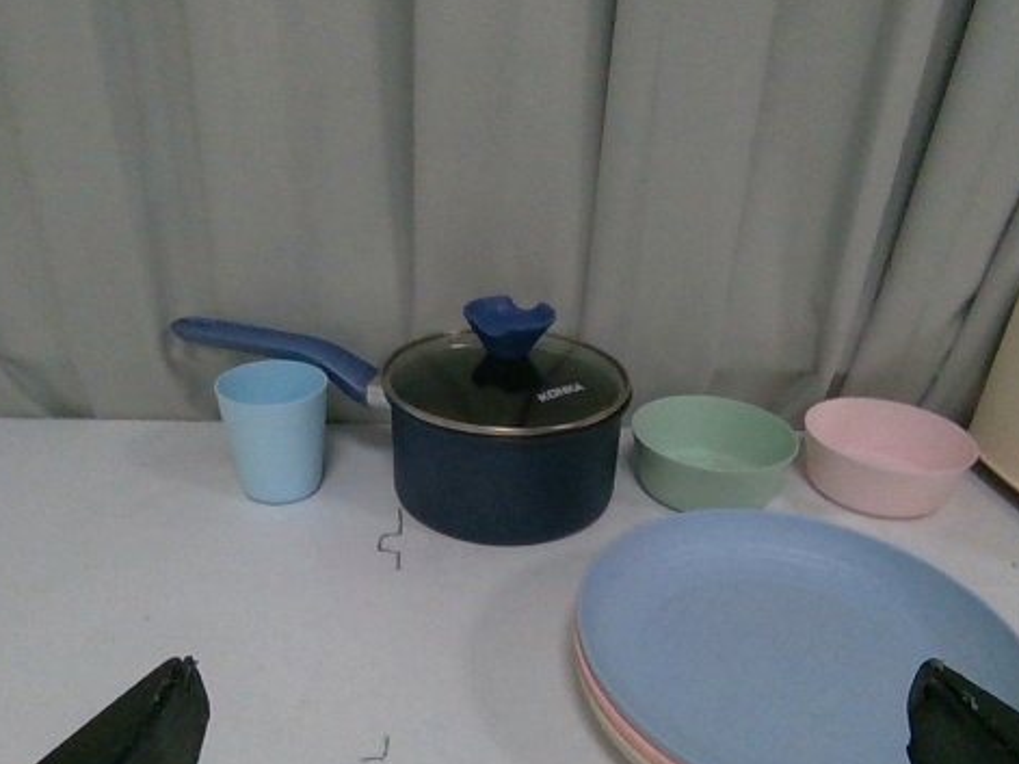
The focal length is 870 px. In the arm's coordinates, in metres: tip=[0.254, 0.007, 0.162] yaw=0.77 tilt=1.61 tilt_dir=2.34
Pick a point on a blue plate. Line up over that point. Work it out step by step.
Blue plate: pixel (760, 639)
Spot straight below the gripper: below the picture
Error right in the picture: about 0.166 m
Error up in the picture: about 0.304 m
Picture right, in the arm's axes = (cos(yaw), sin(yaw)) = (cos(0.77), sin(0.77)) = (0.718, 0.696)
Picture up, in the arm's axes = (-sin(yaw), cos(yaw)) = (-0.696, 0.718)
Move = error right * picture right + error up * picture up = 0.166 * (0.718, 0.696) + 0.304 * (-0.696, 0.718) = (-0.092, 0.334) m
Target = tip + move = (0.254, 0.007) + (-0.092, 0.334) = (0.162, 0.341) m
Distance to move = sqrt((-0.092)^2 + 0.334^2) = 0.346 m
Already lined up (within 0.02 m)? 0.346 >= 0.02, so no
